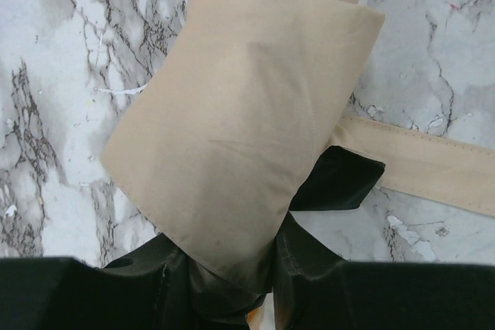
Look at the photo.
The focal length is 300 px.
can u tell if the long tan strap is left or right of gripper
(A) right
(B) left
-> A
From the tips of the fingers, how far forward along the approach axis is the long tan strap? [cm]
-> 0.8 cm
